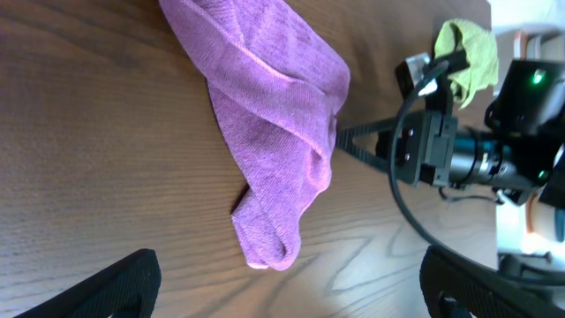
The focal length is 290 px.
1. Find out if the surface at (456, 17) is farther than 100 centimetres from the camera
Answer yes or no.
No
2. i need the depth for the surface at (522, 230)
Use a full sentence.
Seen from the camera, the surface at (522, 230) lies at a depth of 102.0 centimetres.
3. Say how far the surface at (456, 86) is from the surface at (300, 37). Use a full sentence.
From the surface at (456, 86) to the surface at (300, 37) it is 41.4 centimetres.
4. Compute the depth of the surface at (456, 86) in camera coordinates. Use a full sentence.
The range from the camera to the surface at (456, 86) is 56.8 centimetres.
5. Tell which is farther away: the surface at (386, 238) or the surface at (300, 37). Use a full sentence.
Of the surface at (386, 238) and the surface at (300, 37), the camera is farther from the surface at (386, 238).
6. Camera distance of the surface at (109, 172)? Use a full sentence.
Looking through the camera, the surface at (109, 172) is about 19.7 centimetres away.
